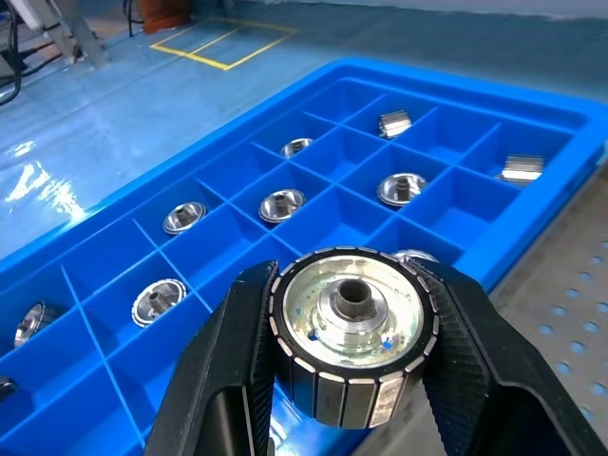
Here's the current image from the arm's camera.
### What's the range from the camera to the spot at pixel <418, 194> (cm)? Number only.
23.1

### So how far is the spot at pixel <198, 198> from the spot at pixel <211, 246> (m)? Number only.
0.051

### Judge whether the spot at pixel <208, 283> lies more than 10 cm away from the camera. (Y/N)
Y

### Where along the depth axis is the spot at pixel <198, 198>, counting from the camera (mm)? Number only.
300

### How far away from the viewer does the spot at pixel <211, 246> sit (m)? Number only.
0.269

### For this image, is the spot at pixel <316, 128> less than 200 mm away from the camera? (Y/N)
N

